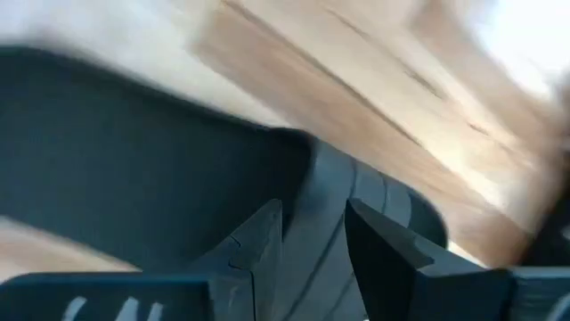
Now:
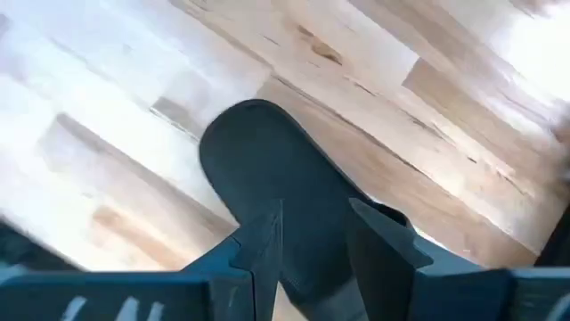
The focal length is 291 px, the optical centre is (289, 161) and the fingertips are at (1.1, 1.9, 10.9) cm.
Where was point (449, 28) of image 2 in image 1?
out of view
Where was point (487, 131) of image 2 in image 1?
[491, 91]
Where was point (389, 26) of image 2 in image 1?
out of view
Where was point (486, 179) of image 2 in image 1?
[484, 148]
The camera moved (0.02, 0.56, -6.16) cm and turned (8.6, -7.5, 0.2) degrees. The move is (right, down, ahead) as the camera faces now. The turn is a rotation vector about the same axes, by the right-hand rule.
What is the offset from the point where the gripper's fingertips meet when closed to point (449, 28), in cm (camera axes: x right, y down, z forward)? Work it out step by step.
Match in image 1: out of view, so can't triangulate
Estimated depth ≈ 26.3 cm
Right of the camera ≈ 14.6 cm
Down from the camera ≈ -12.2 cm
From the fingertips = (right, down, depth) − fingertips = (14.6, -12.2, 26.3) − (1.1, 1.9, 10.9) = (13.5, -14.1, 15.4) cm
Between the fingers? no
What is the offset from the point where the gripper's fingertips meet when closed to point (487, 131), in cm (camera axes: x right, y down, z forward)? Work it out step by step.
Match in image 1: (491, 91)
Lens distortion: small
Without the rotation = (491, 91) rotated by (-8.6, 7.5, -0.2) degrees = (547, 130)
Parallax in x = 547 − 487 = 60 px
Pixels from centre = 547 − 289 = 258 px
Depth = (focal length × move right − pixels from centre × move ahead) ÷ parallax = (291 × 0.02 − 258 × (-6.16)) ÷ 60 = (5.82 − (-1589.28)) ÷ 60 = 1595.1 ÷ 60 = 26.6 cm
Right of the camera ≈ 18.3 cm
Down from the camera ≈ -2.8 cm
From the fingertips = (right, down, depth) − fingertips = (18.3, -2.8, 26.6) − (1.1, 1.9, 10.9) = (17.2, -4.7, 15.7) cm
Between the fingers? no
